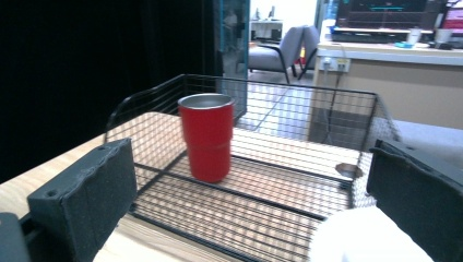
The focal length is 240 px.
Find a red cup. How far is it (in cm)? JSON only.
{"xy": [214, 156], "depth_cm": 37.1}
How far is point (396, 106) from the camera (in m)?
1.420
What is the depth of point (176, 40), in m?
1.387
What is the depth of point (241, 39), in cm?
183.8
